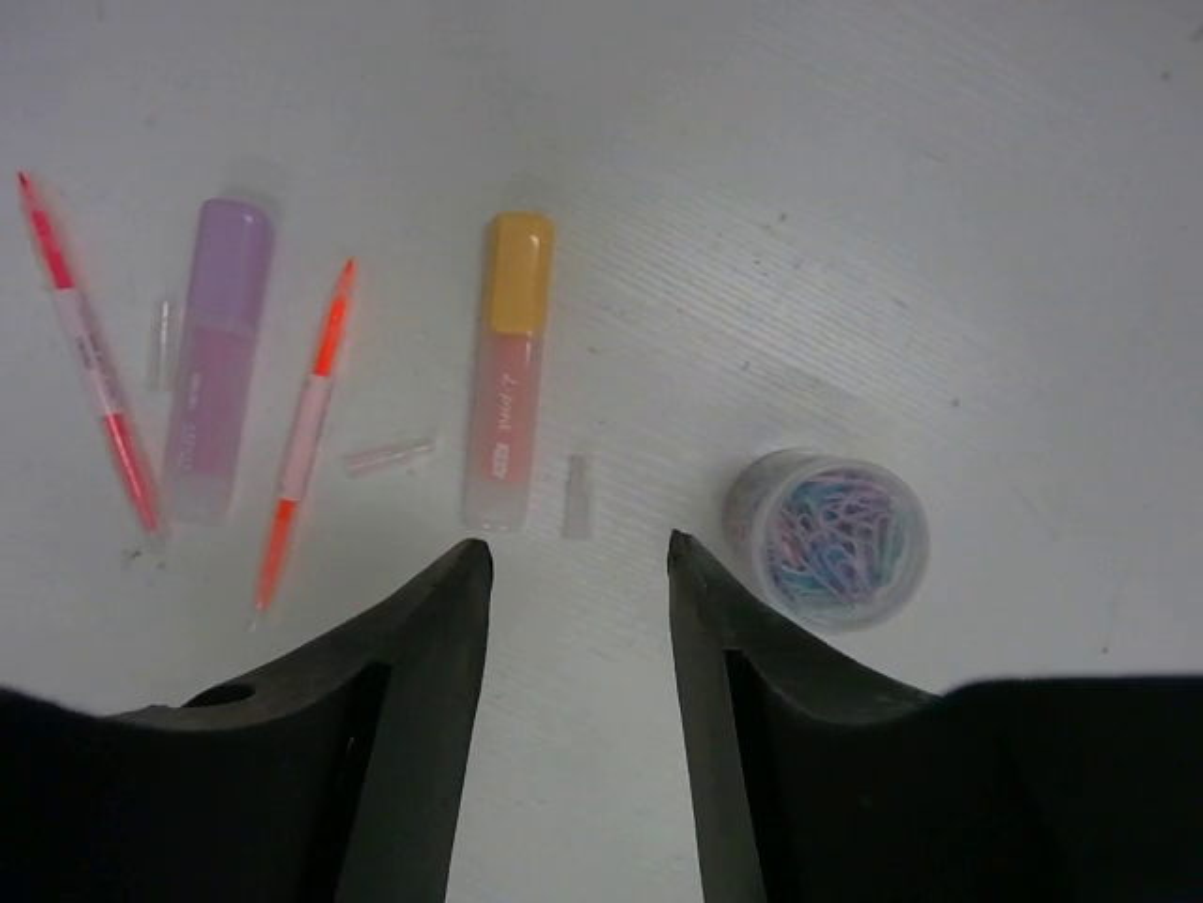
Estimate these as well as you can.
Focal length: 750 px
length of the purple marker at <232, 254>	12.0 centimetres.
width of the purple marker at <232, 254> in scene	2.5 centimetres.
the orange marker at <311, 412> depth	27.9 centimetres.
